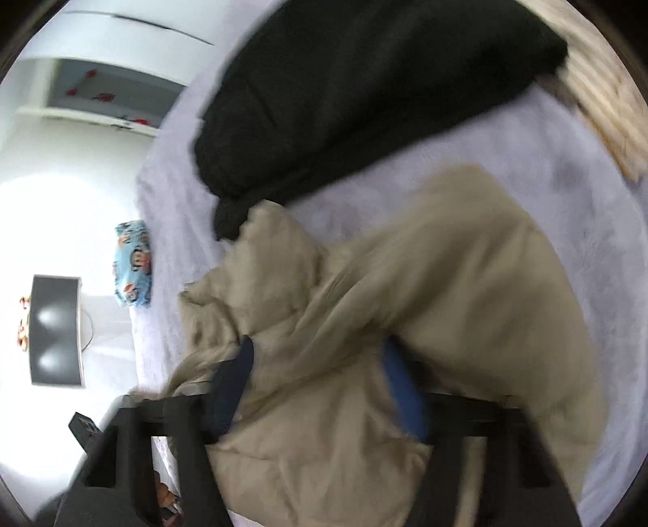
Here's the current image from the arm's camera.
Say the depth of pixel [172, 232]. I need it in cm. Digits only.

54.3

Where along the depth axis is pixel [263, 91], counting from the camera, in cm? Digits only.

21.8

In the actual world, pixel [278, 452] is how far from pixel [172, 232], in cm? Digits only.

55.2

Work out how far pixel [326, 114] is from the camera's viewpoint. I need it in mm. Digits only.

194

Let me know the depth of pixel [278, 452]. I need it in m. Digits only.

0.183

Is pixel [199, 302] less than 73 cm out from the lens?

Yes

